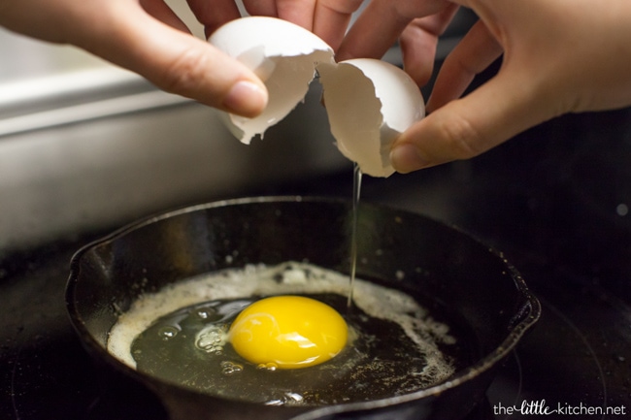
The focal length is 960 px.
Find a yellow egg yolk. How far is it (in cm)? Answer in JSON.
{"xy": [288, 332], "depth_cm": 34.5}
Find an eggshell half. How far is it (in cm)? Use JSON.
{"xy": [272, 65], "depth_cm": 31.3}
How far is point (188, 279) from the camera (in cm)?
38.9
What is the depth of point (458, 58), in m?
0.37
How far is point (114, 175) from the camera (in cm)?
46.3
